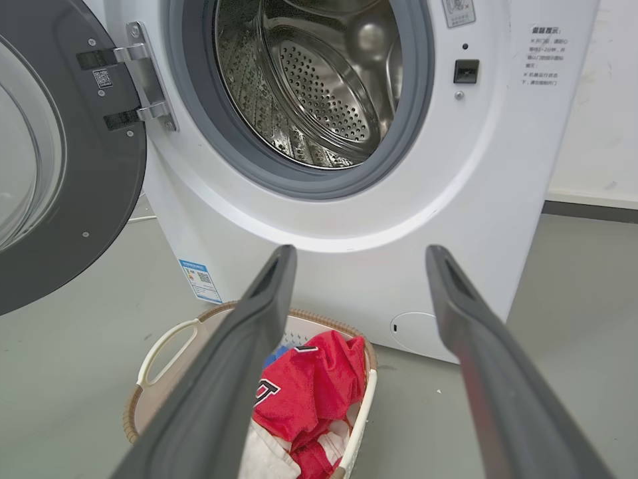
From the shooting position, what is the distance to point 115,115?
45.7cm

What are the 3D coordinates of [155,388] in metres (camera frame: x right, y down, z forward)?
(-0.226, 0.207, 0.482)

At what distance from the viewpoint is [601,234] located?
800mm

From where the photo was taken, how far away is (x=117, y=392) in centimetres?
64.8

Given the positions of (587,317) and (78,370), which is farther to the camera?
(78,370)

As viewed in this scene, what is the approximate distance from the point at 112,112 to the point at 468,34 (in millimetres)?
436

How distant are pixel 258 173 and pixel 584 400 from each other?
2.092 ft

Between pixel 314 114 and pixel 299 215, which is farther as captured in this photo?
pixel 314 114

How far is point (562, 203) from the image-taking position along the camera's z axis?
0.876m

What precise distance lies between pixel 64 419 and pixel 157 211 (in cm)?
40.4

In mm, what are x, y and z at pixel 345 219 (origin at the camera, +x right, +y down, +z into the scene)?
(38, -29, 482)

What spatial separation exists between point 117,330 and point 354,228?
623 millimetres

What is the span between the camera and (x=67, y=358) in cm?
73.6

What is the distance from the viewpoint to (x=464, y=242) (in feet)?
1.312

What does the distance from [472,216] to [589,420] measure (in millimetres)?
403

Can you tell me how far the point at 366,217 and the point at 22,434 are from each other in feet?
2.331

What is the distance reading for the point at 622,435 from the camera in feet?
1.438

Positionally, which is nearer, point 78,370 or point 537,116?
point 537,116

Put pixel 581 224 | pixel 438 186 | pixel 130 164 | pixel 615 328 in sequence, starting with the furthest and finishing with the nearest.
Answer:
pixel 581 224 > pixel 615 328 > pixel 130 164 > pixel 438 186

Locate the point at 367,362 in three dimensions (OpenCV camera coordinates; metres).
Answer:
(0.068, 0.173, 0.461)

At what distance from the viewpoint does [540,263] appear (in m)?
0.750

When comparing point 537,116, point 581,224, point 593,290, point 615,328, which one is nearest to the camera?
point 537,116

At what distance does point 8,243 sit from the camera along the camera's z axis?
1.428 ft
